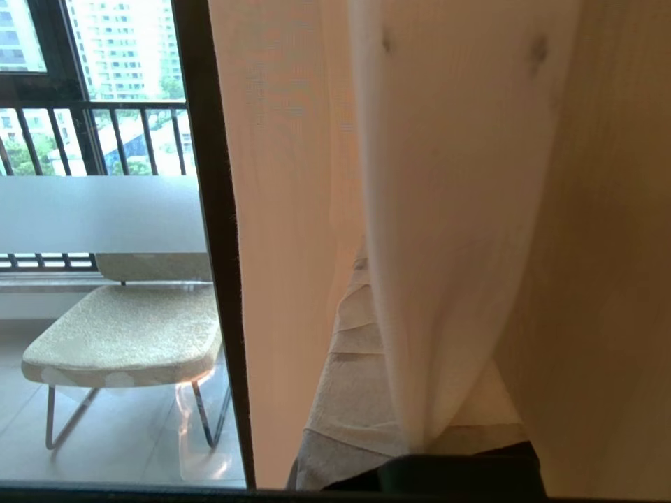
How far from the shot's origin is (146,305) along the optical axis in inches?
66.92

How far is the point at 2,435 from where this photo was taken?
164.4 centimetres

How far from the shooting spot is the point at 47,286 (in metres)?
2.004

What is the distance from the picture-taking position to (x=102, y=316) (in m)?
1.652

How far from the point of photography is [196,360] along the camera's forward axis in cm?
144.2

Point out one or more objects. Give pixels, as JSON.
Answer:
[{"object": "curtains", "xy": [441, 265]}]

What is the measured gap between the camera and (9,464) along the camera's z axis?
155.0cm
